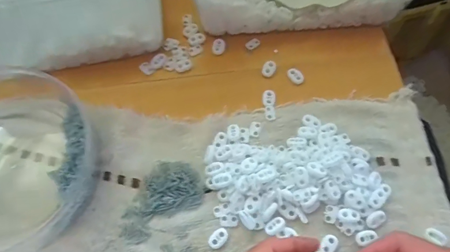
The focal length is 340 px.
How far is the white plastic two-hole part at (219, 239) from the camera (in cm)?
35.9
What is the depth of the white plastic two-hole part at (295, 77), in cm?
43.3
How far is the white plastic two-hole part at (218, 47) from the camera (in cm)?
45.3
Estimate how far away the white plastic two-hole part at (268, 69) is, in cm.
44.1
